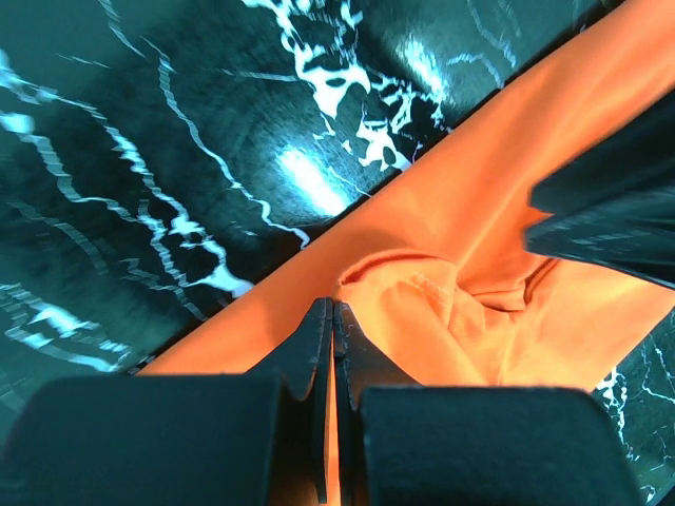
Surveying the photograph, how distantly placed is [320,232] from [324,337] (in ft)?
0.346

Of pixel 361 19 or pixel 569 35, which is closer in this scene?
pixel 361 19

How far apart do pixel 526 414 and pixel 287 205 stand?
0.554ft

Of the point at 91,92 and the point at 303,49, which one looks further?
the point at 303,49

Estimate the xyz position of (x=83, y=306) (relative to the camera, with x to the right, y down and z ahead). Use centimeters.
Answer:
(-10.9, 2.1, 17.5)

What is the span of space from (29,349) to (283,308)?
0.355 ft

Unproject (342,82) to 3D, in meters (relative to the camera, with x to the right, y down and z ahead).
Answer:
(0.001, -0.079, 0.187)

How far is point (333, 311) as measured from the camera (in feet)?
0.414

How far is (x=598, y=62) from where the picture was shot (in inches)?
8.40

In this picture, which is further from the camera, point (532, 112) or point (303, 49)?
point (532, 112)

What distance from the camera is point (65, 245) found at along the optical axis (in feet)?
0.547

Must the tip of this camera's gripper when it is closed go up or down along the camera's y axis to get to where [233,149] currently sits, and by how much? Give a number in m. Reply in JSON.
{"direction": "up", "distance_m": 0.066}

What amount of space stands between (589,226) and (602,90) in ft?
0.433

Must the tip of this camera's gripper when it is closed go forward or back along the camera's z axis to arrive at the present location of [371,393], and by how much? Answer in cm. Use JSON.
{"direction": "back", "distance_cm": 11.4}

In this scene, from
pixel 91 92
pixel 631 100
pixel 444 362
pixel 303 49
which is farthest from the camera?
pixel 631 100

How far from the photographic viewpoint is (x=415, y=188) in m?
0.204

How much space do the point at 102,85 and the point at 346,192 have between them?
11.0cm

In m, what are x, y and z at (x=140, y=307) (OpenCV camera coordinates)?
(-0.089, 0.023, 0.183)

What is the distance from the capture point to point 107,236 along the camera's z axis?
0.171 m

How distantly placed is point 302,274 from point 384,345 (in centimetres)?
5.3

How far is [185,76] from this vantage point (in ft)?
0.542

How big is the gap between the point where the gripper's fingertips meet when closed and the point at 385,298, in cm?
5.2

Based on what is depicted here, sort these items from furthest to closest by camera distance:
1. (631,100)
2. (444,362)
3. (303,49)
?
(631,100)
(444,362)
(303,49)

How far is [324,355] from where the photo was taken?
0.091 metres

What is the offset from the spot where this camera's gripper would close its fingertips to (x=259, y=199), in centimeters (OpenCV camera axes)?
(-3.4, -4.5, 3.9)

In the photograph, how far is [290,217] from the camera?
0.640 ft

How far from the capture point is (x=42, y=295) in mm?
169
